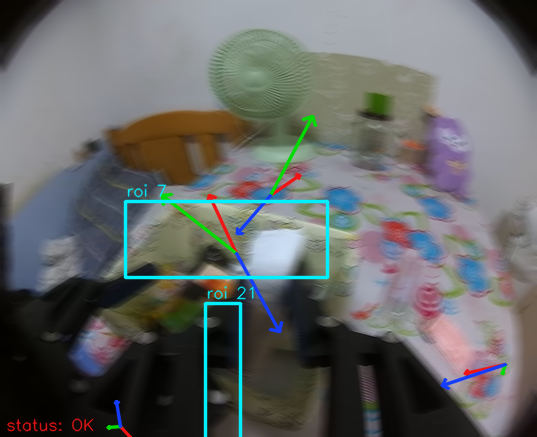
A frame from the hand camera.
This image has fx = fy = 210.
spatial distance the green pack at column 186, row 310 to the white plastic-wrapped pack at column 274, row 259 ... 9.5 cm
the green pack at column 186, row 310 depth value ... 15.7 cm
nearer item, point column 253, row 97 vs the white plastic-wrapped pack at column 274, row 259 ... The white plastic-wrapped pack at column 274, row 259
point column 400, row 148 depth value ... 42.4 cm
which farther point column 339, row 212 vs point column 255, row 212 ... Point column 339, row 212
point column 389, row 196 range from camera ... 35.8 cm
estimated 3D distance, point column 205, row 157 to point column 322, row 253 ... 71.5 cm
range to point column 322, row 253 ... 18.1 cm
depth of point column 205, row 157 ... 75.7 cm
